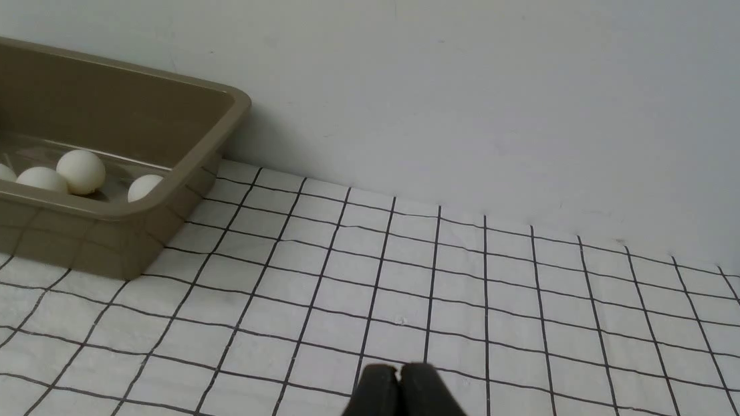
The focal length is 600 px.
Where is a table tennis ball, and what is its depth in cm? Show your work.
Location: (79, 166)
Opposite edges: (70, 151), (94, 190)
Apparent span = sqrt((94 - 70)**2 + (190 - 151)**2) = 46 px
Physical span ~ 4.0 cm
Depth = focal length * physical span / apparent span = 600 * 4.0 / 46 = 52.2 cm
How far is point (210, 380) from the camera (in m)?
0.418
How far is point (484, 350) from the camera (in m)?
0.478
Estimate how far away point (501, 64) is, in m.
0.539
